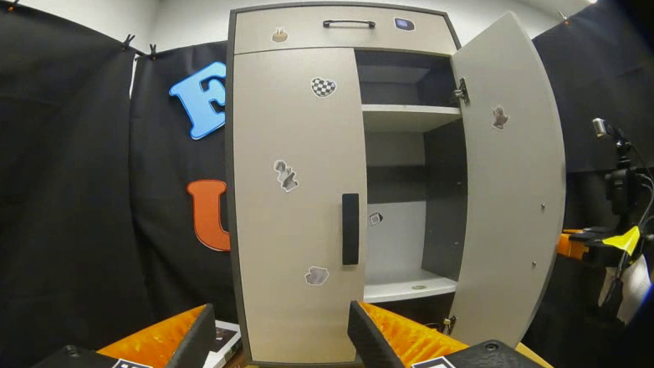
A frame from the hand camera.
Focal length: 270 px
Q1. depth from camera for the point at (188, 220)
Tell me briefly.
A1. About 86.0 centimeters.

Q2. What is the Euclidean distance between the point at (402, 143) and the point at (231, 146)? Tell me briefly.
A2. Approximately 49.1 centimeters.

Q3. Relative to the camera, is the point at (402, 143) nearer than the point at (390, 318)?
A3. no

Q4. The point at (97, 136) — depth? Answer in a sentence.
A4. That's 63.9 centimeters.

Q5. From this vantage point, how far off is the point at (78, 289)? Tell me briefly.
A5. Close to 49.5 centimeters.

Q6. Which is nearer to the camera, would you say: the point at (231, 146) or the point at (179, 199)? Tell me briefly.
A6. Should be the point at (231, 146).

